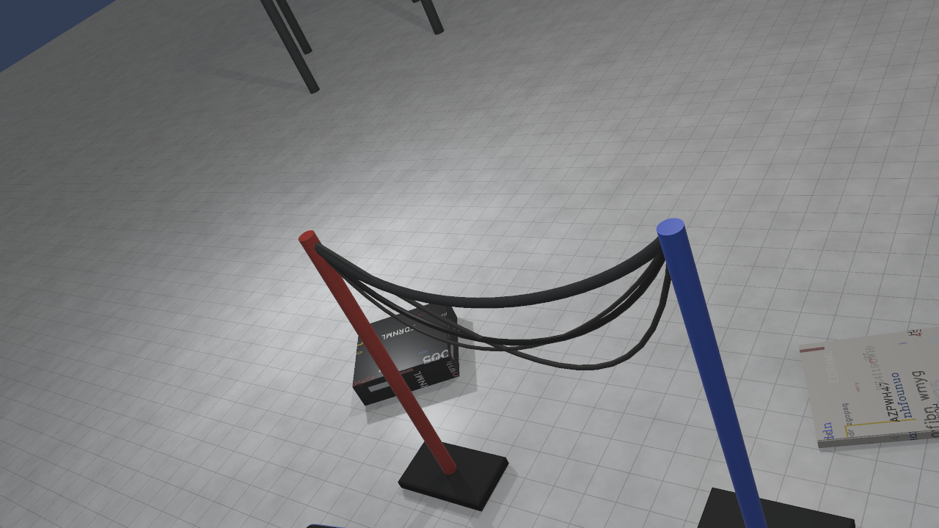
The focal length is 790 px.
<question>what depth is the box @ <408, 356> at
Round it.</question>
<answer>approx. 1.1 metres</answer>
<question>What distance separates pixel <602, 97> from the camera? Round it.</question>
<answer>approx. 1.5 metres</answer>
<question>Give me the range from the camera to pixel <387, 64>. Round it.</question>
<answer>approx. 2.1 metres</answer>
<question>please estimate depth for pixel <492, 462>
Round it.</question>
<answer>approx. 0.9 metres</answer>
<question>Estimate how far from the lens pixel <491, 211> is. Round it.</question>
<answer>approx. 1.4 metres</answer>
